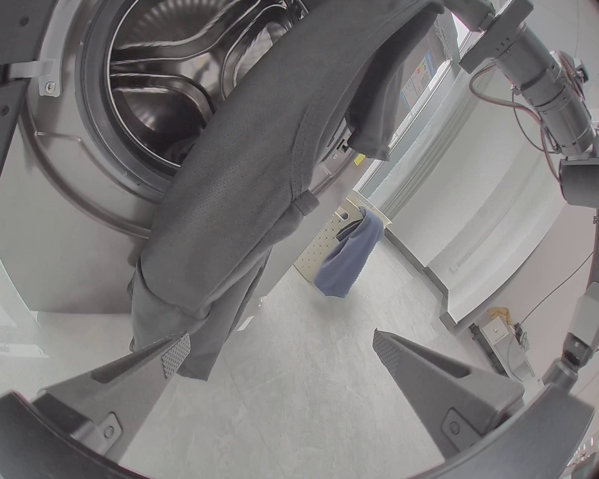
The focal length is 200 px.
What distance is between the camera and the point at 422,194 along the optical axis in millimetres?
2075

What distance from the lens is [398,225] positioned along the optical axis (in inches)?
89.35

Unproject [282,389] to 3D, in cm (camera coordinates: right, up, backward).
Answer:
(-3.3, -35.6, -39.6)

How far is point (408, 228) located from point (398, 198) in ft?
1.66

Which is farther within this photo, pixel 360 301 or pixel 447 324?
pixel 447 324

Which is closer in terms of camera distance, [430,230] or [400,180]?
[400,180]

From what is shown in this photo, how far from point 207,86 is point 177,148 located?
0.18 metres

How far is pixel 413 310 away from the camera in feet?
3.96

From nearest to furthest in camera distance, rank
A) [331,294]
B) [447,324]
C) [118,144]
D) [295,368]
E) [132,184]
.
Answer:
[118,144], [132,184], [295,368], [331,294], [447,324]

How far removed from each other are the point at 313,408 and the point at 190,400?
29.2 cm

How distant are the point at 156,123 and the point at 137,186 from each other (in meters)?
0.31

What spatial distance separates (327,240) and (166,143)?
571mm

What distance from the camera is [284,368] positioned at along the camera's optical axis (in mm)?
443

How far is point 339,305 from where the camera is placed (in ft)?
2.56

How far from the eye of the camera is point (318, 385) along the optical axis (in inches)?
17.87

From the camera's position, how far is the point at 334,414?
1.331 ft

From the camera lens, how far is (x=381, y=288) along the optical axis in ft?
3.81

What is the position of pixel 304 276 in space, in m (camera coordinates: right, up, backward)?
(0.021, -0.146, -0.776)

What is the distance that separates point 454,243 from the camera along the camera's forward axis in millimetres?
2020

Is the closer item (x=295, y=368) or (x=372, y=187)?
(x=295, y=368)

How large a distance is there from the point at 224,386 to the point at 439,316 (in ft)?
5.86

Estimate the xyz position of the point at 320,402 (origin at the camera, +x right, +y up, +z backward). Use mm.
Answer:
(64, -418, -417)

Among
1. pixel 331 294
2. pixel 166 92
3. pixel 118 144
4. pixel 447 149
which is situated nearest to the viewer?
pixel 118 144
